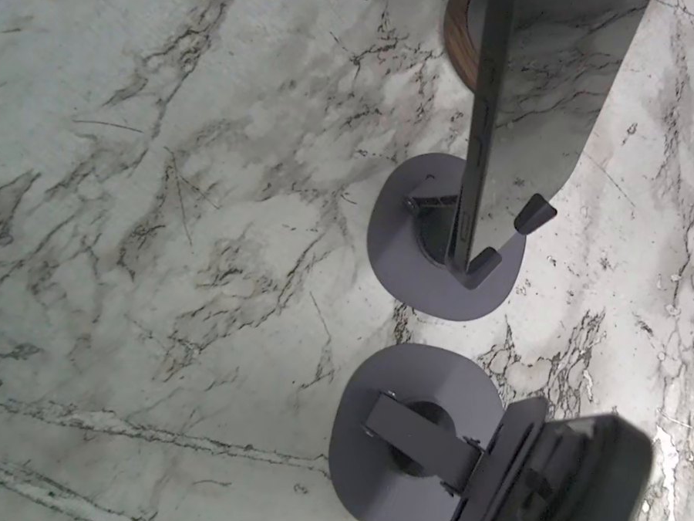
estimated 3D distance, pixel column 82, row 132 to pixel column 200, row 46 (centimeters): 6.5
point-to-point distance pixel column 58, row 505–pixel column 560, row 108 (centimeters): 24.0
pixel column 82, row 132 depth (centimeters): 27.7
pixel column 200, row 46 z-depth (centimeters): 28.9
